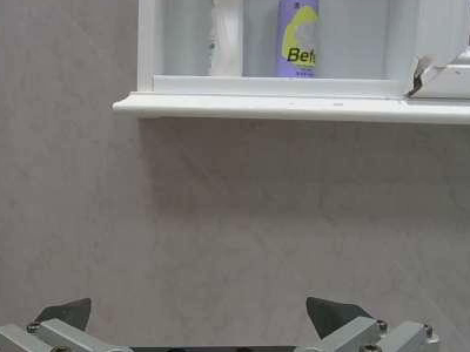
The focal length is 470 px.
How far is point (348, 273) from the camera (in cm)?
58.5
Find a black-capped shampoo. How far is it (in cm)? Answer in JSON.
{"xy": [302, 25], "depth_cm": 49.7}
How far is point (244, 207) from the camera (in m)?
0.59
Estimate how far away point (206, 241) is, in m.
0.60
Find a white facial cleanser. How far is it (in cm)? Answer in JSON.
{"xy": [227, 9], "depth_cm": 50.8}
